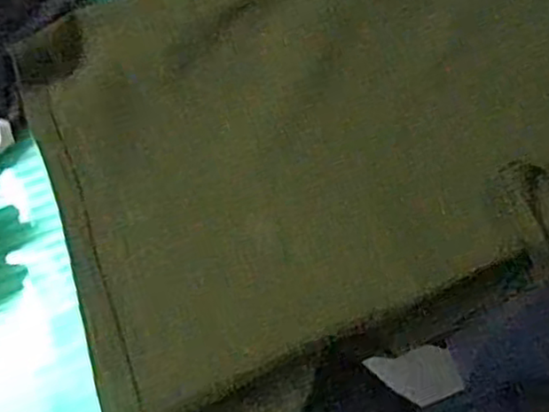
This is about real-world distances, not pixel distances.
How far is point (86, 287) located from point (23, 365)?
0.381m

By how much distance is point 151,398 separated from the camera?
19.56 inches

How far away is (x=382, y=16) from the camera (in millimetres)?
521

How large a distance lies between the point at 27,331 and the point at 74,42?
441mm

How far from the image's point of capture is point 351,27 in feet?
1.730

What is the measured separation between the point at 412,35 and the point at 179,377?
1.049 ft

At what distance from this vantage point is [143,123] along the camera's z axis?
532 millimetres

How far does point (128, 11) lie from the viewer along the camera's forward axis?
1.728ft

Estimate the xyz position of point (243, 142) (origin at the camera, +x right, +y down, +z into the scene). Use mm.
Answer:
(-23, -54, 542)

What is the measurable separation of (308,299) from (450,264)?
0.391ft

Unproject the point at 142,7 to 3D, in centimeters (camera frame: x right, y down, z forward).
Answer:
(-10.4, -16.1, 52.8)

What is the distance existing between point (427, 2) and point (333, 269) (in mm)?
237

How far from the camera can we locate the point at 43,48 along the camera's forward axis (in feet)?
1.703

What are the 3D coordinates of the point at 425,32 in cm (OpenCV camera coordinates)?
(12.7, -14.7, 51.8)

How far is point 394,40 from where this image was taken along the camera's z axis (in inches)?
20.56

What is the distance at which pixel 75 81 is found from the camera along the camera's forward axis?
1.724ft

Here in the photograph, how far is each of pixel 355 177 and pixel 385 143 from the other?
39mm

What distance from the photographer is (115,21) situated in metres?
0.527
